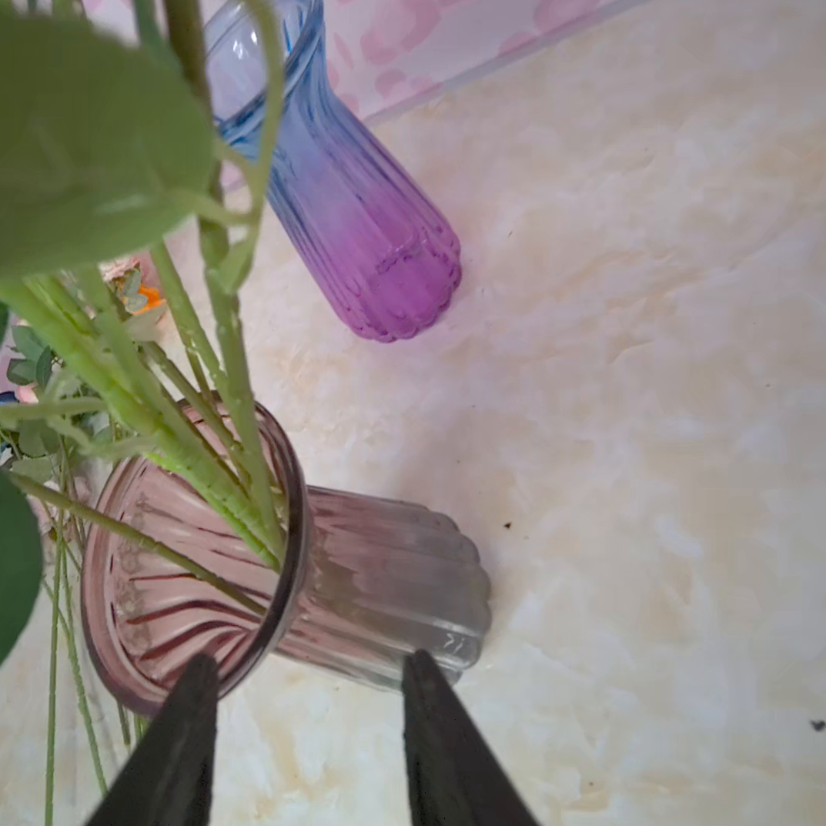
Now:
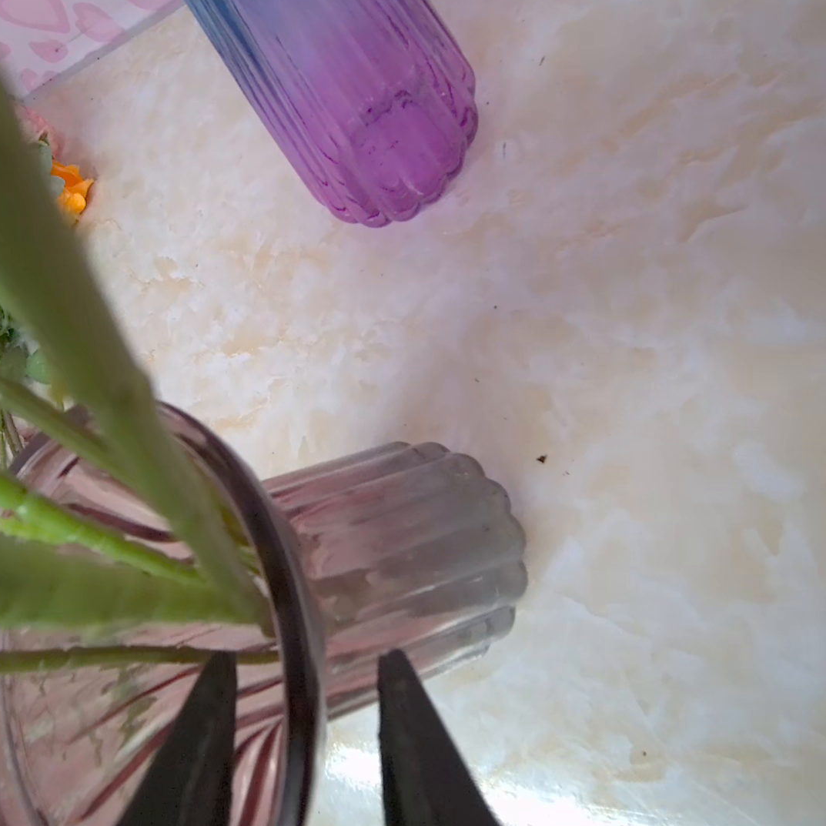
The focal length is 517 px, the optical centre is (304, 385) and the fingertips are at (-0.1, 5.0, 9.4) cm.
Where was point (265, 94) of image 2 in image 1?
[308, 246]
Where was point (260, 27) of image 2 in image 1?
[306, 204]
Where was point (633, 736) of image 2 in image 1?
[581, 767]
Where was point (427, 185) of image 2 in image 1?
[424, 315]
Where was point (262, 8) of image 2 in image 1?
[307, 193]
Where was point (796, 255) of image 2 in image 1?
[690, 375]
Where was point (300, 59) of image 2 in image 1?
[332, 227]
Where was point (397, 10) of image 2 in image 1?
[401, 200]
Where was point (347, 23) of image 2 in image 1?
[365, 207]
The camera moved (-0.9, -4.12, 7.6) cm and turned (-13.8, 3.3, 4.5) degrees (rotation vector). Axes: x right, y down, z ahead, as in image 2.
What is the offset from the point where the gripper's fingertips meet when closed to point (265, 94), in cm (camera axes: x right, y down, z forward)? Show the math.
Same point in image 1: (308, 246)
Lens distortion: small
Corrected for the turn = (308, 246) rotated by (13.8, -3.3, -4.5) degrees = (260, 101)
Disparity in y = 101 - 94 = 7 px, too small to triangulate
Depth by eye ≈ 22.7 cm
Right of the camera ≈ -1.7 cm
Down from the camera ≈ -12.0 cm
Offset = (right, down, depth) - fingertips = (-1.7, -12.0, 22.7) - (-0.1, 5.0, 9.4) = (-1.6, -17.0, 13.3) cm
Would the fingertips close on that exact spot? no
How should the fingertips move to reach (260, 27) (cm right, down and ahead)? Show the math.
Same point in image 1: (306, 204)
Lens distortion: small
Corrected for the turn = (306, 204) rotated by (13.8, -3.3, -4.5) degrees = (253, 49)
Disparity in y = 49 - 27 = 22 px
Pixels from centre = 49 - 385 = -336 px
Depth = (focal length × move down - pixels from centre × move ahead) / disparity = (517 × (-4.12) - (-336) × 7.6) / 22 = (-2130.04 - (-2553.6)) / 22 = 423.56 / 22 = 19.3 cm
Right of the camera ≈ -1.6 cm
Down from the camera ≈ -12.5 cm
Offset = (right, down, depth) - fingertips = (-1.6, -12.5, 19.3) - (-0.1, 5.0, 9.4) = (-1.5, -17.5, 9.9) cm
Would the fingertips close on that exact spot? no
